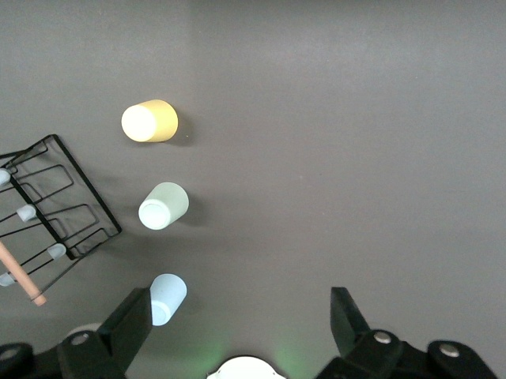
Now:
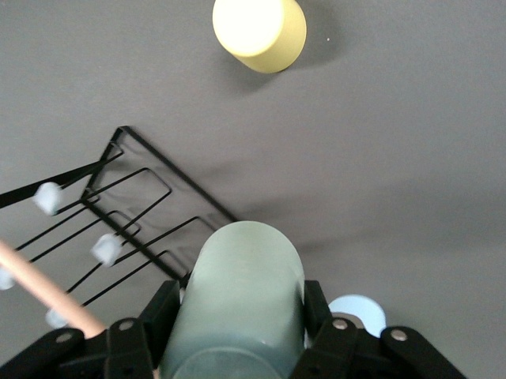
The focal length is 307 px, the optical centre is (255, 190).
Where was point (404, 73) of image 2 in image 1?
[218, 166]
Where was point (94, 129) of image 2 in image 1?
[30, 128]
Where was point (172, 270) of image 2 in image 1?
[56, 232]
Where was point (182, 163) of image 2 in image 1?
[86, 169]
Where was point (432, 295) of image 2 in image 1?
[209, 283]
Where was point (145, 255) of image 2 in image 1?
[39, 218]
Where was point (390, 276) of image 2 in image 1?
[190, 268]
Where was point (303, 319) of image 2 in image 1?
moved
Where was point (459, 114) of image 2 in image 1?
[239, 194]
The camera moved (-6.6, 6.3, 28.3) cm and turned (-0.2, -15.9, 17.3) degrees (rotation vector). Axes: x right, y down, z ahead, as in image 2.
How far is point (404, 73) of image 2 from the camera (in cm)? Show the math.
Match in image 1: (218, 166)
Lens distortion: small
Without the rotation = (218, 166) rotated by (0.2, 15.9, -17.3) degrees = (297, 164)
Shift in x = 297 − 404 = -107 px
Pixels from centre = 297 − 255 = 42 px
Depth = (focal length × move right − pixels from centre × move ahead) ÷ shift = (307 × (-6.6) − 42 × 28.3) ÷ (-107) = (-2026.2 − 1188.6) ÷ (-107) = -3214.8 ÷ (-107) = 30.0 cm
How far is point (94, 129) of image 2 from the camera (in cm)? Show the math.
Match in image 1: (30, 128)
Lens distortion: small
Without the rotation = (30, 128) rotated by (0.2, 15.9, -17.3) degrees = (133, 184)
Shift in y = 184 − 129 = 55 px
Pixels from centre = 184 − 190 = -6 px
Depth = (focal length × move down − pixels from centre × move ahead) ÷ shift = (307 × 6.3 − (-6) × 28.3) ÷ 55 = (1934.1 − (-169.8)) ÷ 55 = 2103.9 ÷ 55 = 38.3 cm
